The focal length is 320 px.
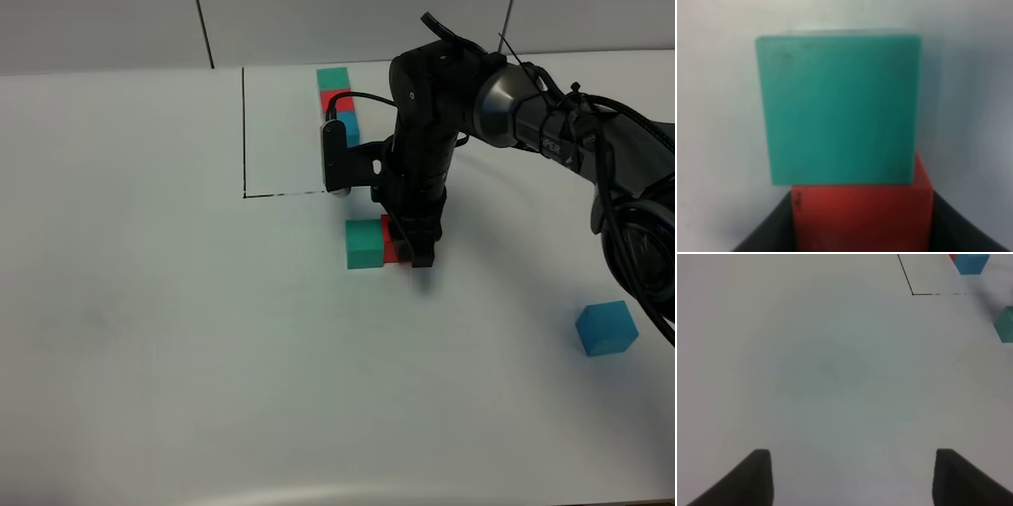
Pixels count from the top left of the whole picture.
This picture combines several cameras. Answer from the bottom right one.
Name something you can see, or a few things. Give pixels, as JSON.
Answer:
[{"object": "loose teal-green cube", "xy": [1006, 324]}]

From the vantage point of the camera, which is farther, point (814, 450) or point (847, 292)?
point (847, 292)

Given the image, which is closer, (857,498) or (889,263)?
(857,498)

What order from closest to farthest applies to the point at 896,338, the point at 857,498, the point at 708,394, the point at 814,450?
the point at 857,498
the point at 814,450
the point at 708,394
the point at 896,338

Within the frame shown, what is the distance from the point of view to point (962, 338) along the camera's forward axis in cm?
49.3

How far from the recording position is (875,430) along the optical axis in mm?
388

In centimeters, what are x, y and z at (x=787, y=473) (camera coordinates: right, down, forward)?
(-6.6, 9.9, 34.7)

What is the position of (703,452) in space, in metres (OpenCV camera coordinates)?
(-0.157, 0.077, 0.352)

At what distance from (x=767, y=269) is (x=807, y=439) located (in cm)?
31.8

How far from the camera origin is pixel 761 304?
1.615 feet

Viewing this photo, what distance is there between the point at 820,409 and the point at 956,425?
0.565 feet

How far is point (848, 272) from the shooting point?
1.829 feet

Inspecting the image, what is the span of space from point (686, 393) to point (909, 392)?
28.1 centimetres

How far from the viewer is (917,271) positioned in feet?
1.894

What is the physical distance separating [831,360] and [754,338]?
0.379 ft

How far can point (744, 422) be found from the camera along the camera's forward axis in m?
0.377

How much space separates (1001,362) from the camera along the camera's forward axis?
473 millimetres

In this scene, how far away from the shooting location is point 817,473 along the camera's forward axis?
1.148 feet
